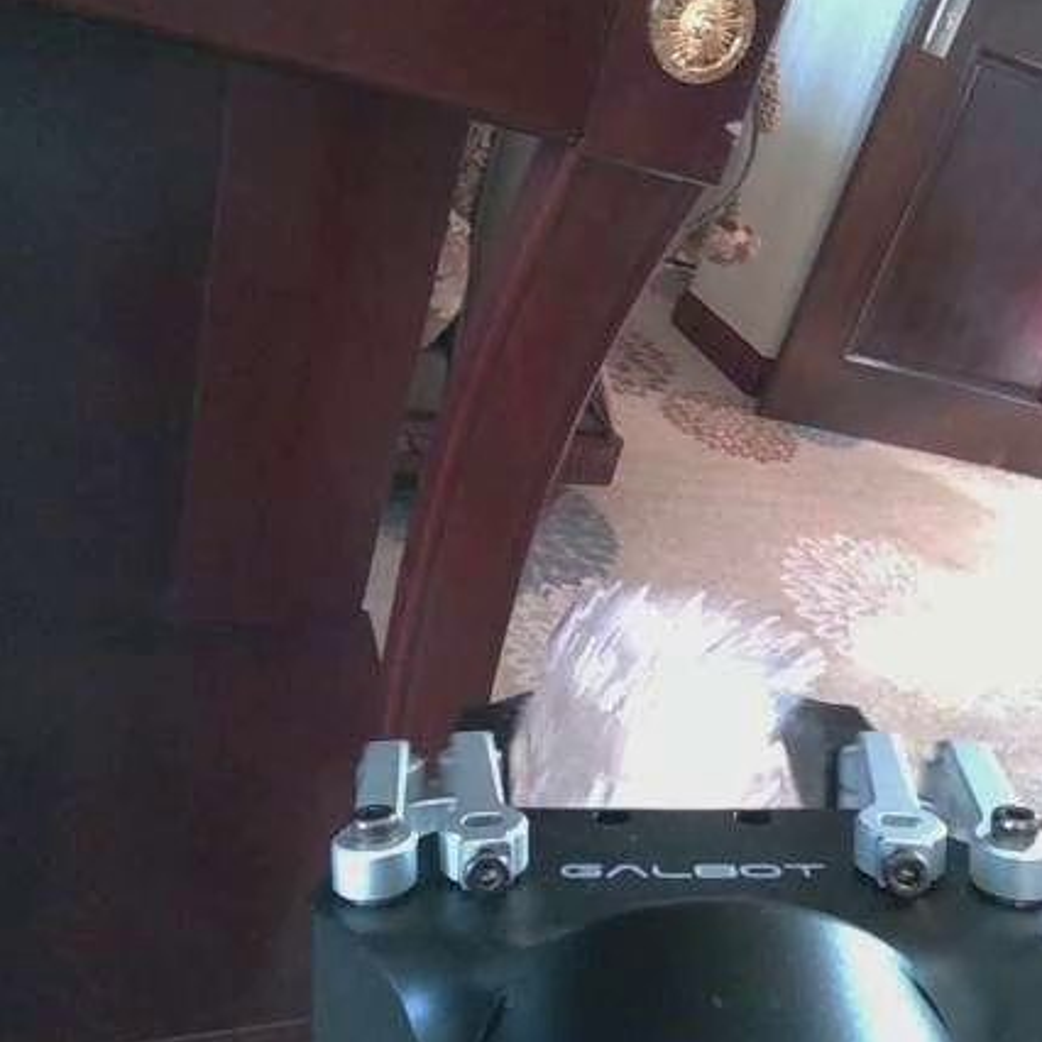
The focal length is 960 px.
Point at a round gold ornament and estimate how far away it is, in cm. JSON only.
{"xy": [703, 20], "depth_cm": 36.1}
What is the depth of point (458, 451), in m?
0.49
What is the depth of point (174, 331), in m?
0.73
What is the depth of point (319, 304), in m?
0.76
